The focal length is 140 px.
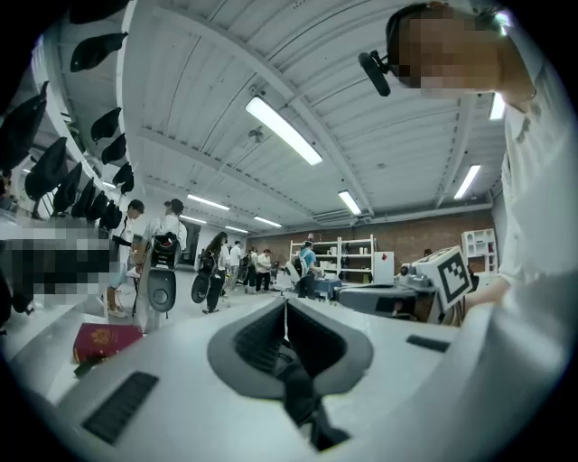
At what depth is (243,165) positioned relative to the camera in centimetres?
253.6

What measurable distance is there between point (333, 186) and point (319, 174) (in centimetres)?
55.8

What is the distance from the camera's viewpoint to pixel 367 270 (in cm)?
335.5

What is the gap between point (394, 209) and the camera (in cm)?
367.1

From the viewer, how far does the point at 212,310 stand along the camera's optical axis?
1918mm

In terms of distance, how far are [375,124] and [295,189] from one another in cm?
225.2

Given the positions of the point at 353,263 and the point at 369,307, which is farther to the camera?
the point at 353,263

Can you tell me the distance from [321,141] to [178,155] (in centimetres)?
272.6

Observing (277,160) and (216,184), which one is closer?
(277,160)

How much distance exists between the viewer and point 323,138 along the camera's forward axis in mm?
1555

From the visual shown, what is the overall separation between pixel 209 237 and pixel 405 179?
6.497 m

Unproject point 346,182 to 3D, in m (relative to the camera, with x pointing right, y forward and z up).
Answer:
(1.299, 2.818, 1.074)

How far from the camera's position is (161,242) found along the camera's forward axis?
3.630ft

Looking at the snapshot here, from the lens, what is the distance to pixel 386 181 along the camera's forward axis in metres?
2.511

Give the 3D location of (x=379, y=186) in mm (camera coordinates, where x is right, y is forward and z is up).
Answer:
(2109, 2715, 1024)

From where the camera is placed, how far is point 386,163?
6.681 feet

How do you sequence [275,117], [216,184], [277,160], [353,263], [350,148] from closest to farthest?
[275,117], [350,148], [277,160], [216,184], [353,263]
